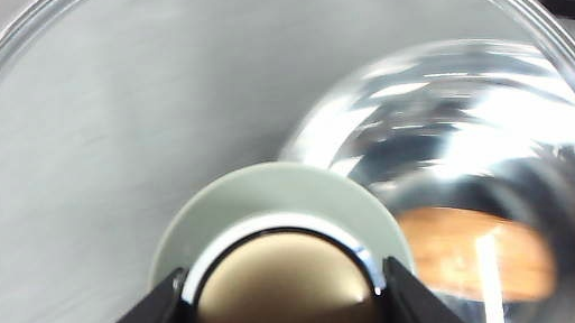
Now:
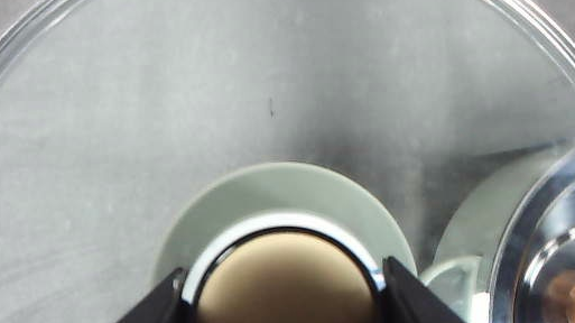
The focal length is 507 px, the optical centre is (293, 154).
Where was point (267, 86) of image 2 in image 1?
[88, 113]
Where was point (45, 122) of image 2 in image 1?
out of view
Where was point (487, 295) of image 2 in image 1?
hidden
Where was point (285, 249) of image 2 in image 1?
moved
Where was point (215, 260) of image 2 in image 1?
moved
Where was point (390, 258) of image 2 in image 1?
on the gripper
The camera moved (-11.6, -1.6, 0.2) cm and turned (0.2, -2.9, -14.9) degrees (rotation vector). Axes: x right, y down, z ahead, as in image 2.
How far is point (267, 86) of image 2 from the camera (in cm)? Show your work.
Same point in image 1: (88, 113)
Lens distortion: small
Without the rotation = (88, 113) rotated by (-0.2, 2.9, 14.9) degrees = (134, 68)
Shift in x = 134 - 267 = -133 px
Pixels from centre = 134 - 293 = -159 px
Depth = (focal length * move right - pixels from centre * move ahead) / shift = (507 * (-11.6) - (-159) * 0.2) / (-133) = (-5881.2 - (-31.8)) / (-133) = -5849.4 / (-133) = 44.0 cm
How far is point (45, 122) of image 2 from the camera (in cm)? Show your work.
Same point in image 1: out of view, so can't triangulate
Depth ~ 44.8 cm
